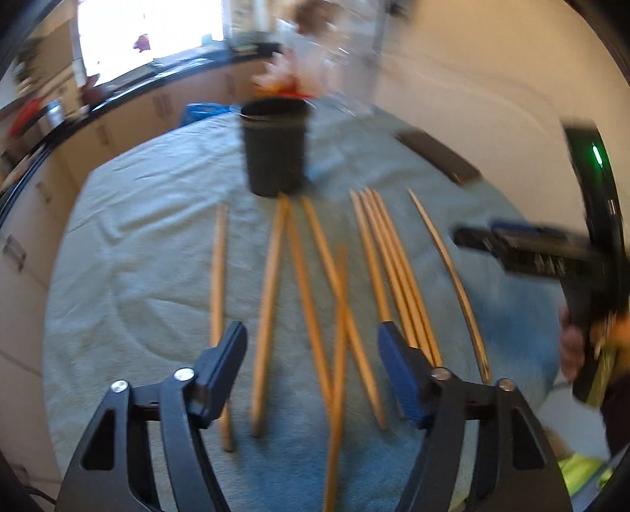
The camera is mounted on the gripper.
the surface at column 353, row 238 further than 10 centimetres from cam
yep
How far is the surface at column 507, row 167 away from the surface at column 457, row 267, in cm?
38.0 centimetres
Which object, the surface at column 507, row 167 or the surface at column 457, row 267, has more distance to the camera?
the surface at column 507, row 167
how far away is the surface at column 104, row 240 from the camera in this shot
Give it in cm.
23.0 centimetres
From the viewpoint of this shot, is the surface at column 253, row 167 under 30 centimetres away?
yep
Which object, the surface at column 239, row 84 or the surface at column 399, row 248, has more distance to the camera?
the surface at column 239, row 84
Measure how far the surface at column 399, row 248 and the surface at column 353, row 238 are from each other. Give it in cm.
4.6 centimetres
